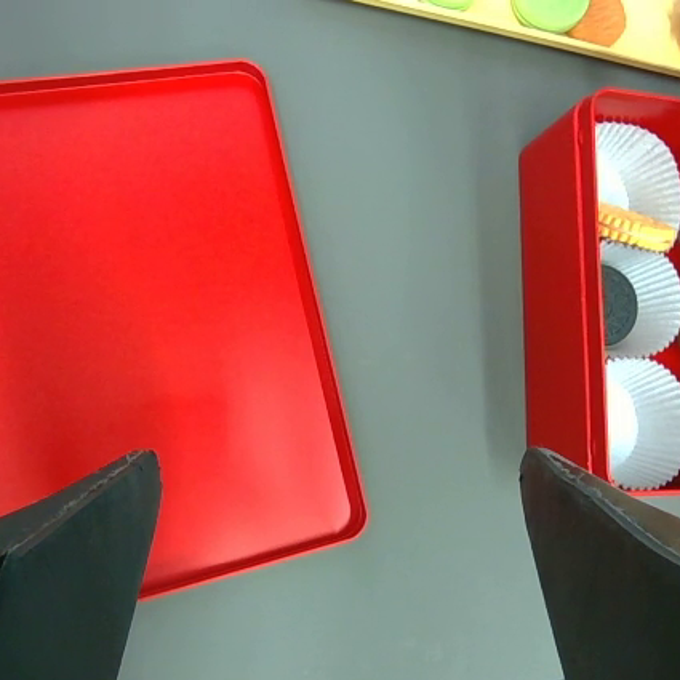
Query: If the robot was trying to centre the red box at (567, 416), did its aim overshoot to the right?
A) no
B) yes
Result: A)
Query: If the robot shifts sideways to the camera's right, does it go away from or toward the red box at (567, 416)?
A) toward
B) away from
Result: A)
